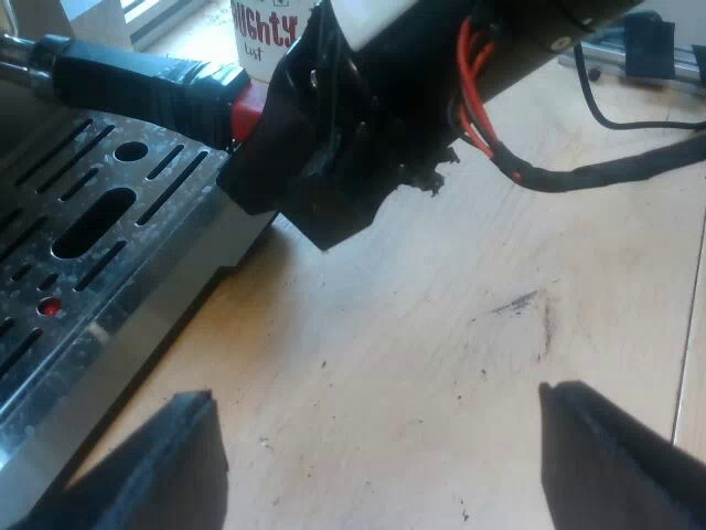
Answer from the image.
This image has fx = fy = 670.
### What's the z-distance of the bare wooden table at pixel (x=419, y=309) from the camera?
385 millimeters

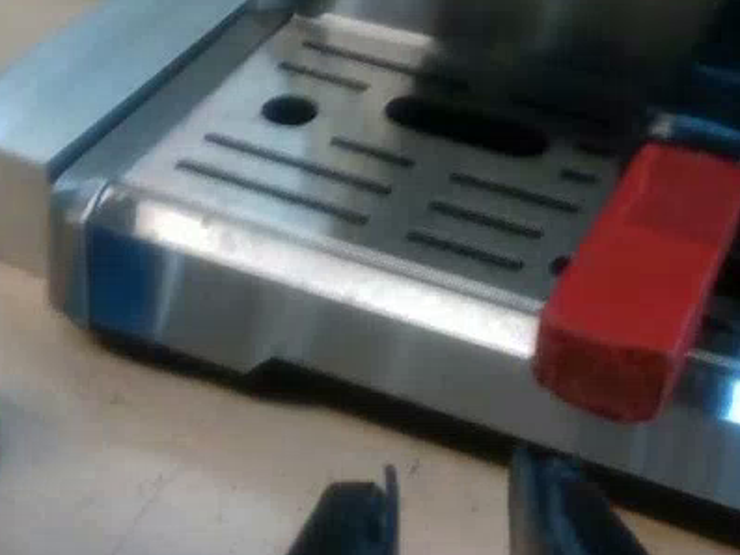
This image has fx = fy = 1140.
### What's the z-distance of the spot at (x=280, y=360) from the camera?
342 millimeters

